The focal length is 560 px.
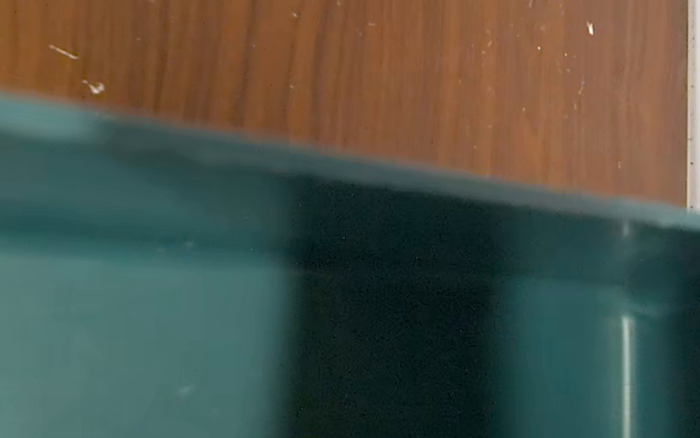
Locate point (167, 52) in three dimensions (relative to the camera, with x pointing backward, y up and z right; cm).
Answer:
(-27.3, 7.3, -8.7)

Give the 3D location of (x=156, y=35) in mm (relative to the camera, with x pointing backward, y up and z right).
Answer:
(-271, 79, -92)

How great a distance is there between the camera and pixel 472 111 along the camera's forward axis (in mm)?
419

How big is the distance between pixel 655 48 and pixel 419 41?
340mm

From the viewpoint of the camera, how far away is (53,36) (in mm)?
240

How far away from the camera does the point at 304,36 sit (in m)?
0.329

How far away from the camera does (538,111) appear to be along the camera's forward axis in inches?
18.61

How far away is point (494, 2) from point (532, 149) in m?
0.108

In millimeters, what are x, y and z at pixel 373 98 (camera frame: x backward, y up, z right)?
(-357, 67, 14)

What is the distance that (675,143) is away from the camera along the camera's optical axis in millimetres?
603

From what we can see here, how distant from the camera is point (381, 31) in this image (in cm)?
36.9

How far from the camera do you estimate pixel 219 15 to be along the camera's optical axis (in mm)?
294

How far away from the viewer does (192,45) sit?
11.11 inches

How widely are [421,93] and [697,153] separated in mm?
283

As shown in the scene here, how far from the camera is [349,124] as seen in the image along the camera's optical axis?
1.120 feet
